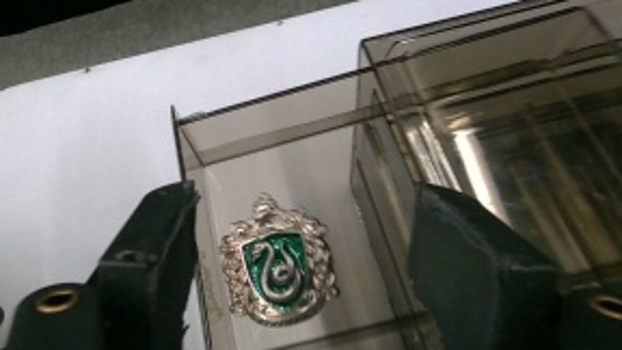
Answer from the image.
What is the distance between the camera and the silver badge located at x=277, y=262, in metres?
0.14 metres.
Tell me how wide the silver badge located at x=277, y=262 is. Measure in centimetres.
3 centimetres.
